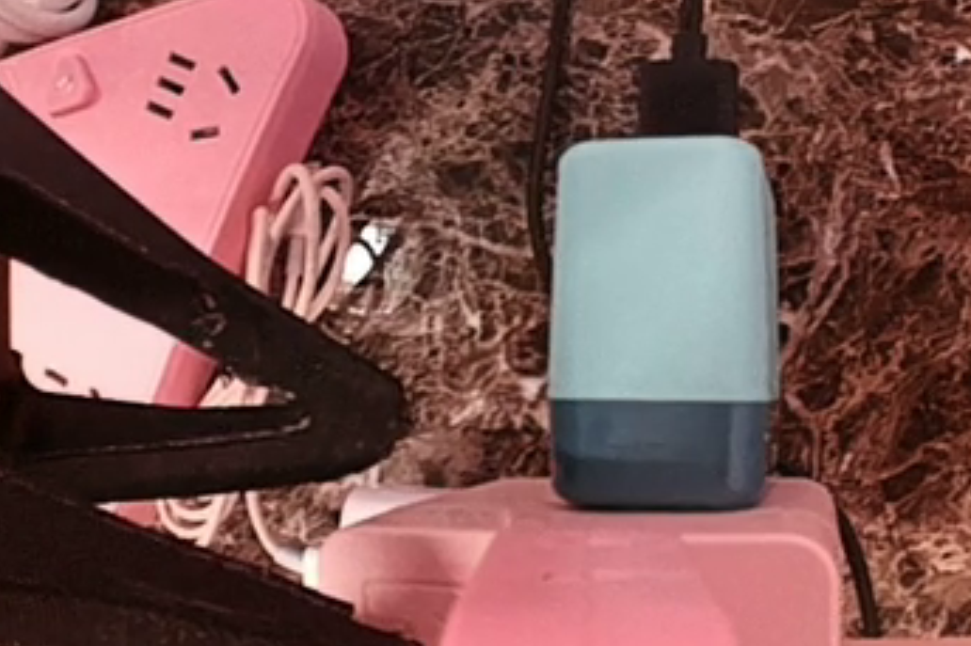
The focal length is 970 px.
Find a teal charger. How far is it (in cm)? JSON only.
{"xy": [667, 218], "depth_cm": 11.3}
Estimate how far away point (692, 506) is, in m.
0.112
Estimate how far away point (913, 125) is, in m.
0.203
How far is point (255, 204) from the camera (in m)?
0.218
